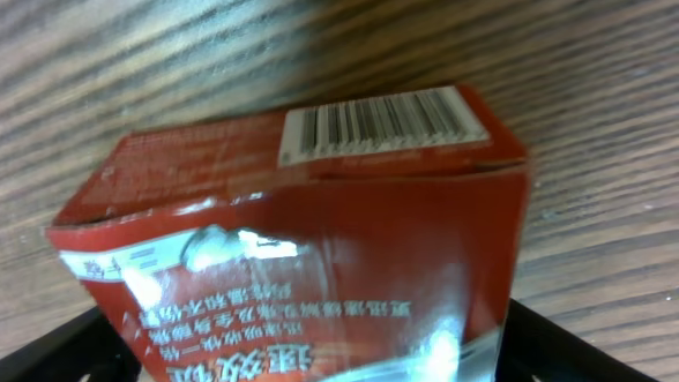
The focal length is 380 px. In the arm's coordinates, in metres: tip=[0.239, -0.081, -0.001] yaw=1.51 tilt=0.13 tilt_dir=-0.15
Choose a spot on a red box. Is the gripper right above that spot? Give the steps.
Red box: pixel (284, 240)
Going straight down, the gripper lands at: (306, 275)
Error right in the picture ≈ -0.002 m
Error up in the picture ≈ 0.041 m
Picture right, in the arm's axes = (cos(yaw), sin(yaw)) = (cos(1.51), sin(1.51)) = (0.061, 0.998)
Picture up, in the arm's axes = (-sin(yaw), cos(yaw)) = (-0.998, 0.061)
Move = error right × picture right + error up × picture up = -0.002 × (0.061, 0.998) + 0.041 × (-0.998, 0.061) = (-0.041, 0.001) m
Target = tip + move = (0.239, -0.081) + (-0.041, 0.001) = (0.198, -0.080) m
Length of the move = √((-0.041)² + 0.001²) = 0.041 m
Lined up (within 0.02 m)? 0.041 ≥ 0.02, so no
